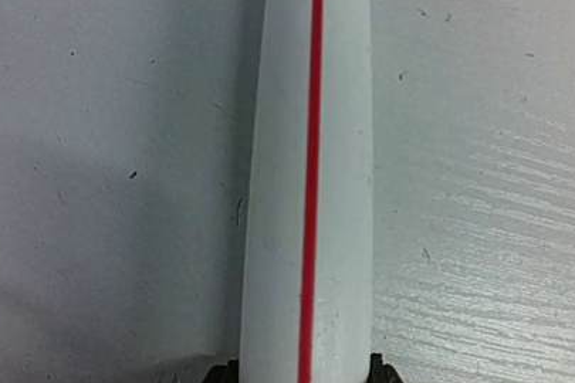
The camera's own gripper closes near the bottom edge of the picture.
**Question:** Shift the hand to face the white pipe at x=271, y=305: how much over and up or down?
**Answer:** Shift 0.7 cm to the left and 1.3 cm up.

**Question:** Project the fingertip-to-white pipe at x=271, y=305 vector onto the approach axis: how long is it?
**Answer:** Still 1.0 cm.

